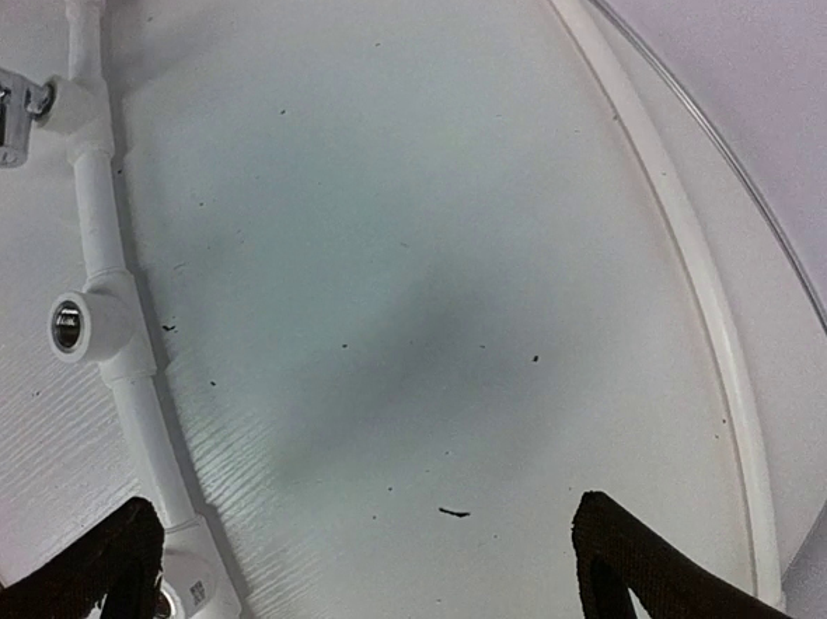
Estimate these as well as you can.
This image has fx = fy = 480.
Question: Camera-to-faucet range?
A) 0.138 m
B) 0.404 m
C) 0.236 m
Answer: C

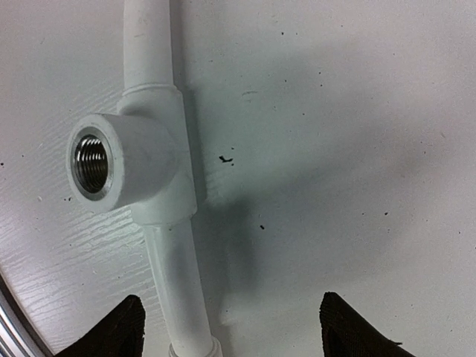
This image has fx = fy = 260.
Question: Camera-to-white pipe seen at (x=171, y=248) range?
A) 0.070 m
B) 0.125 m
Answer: B

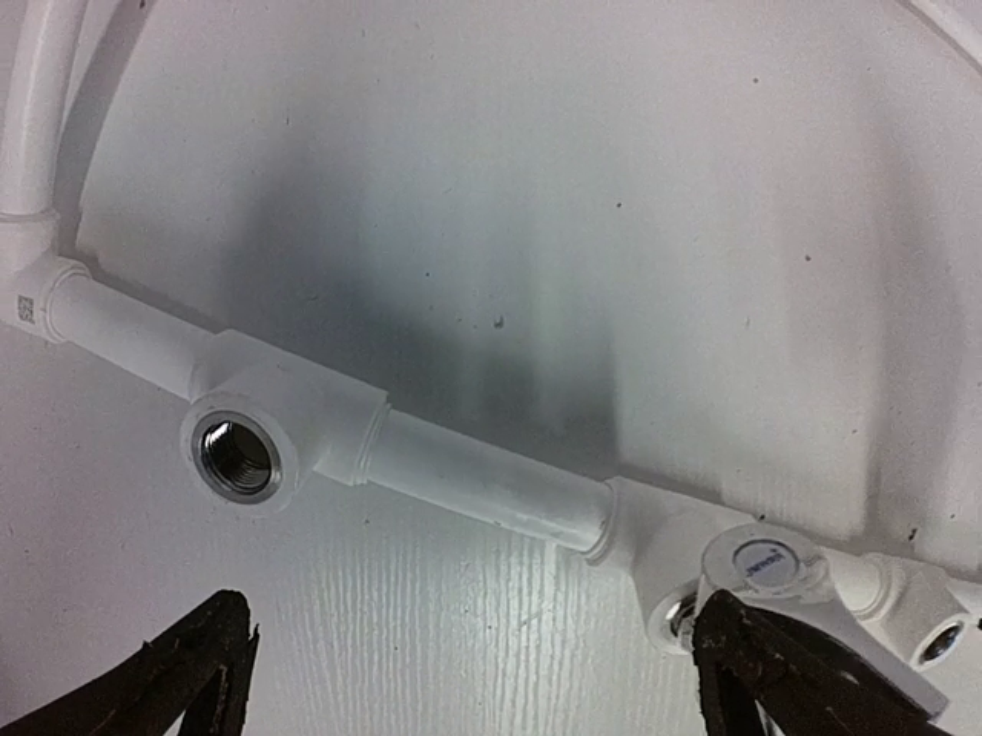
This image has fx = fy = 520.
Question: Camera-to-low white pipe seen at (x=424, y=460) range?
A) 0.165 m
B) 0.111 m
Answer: A

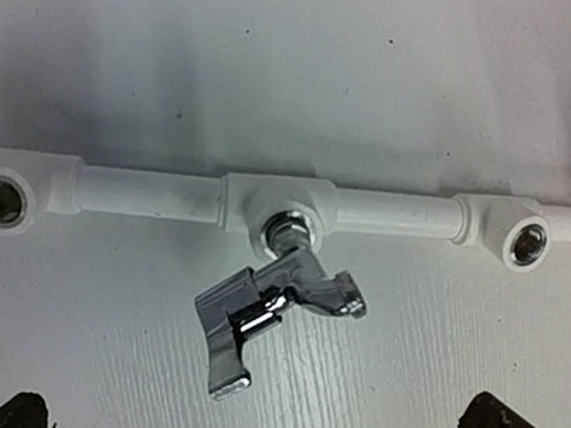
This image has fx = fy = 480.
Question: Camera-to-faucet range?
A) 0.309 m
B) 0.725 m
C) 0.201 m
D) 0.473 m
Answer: C

